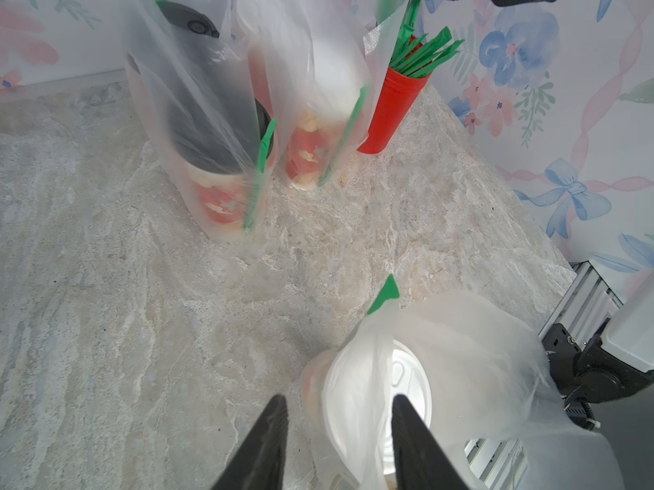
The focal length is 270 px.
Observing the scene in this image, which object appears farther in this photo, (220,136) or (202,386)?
(202,386)

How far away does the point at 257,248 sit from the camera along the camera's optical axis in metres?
0.400

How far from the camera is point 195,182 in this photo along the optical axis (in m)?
0.271

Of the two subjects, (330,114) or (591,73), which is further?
(591,73)

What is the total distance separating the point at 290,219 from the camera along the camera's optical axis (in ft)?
1.410

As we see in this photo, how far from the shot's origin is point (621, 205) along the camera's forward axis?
0.508m

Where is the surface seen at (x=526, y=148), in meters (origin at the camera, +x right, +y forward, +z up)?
(0.457, 0.603, 0.207)

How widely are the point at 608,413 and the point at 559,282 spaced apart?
0.232 metres

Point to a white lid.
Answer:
(378, 382)

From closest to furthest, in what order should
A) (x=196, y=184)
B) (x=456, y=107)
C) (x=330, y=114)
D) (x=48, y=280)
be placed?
(x=196, y=184) < (x=330, y=114) < (x=48, y=280) < (x=456, y=107)

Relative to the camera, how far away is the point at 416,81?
0.391 metres

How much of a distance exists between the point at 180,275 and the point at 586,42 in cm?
75.2

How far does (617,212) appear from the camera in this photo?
51.9 centimetres

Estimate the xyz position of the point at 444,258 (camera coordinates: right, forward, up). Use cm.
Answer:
(21.4, 48.6, -2.3)

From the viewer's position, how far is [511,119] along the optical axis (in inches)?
23.81

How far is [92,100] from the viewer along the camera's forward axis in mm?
410

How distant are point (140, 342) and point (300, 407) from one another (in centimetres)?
19.9

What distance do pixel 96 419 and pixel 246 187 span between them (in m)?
0.270
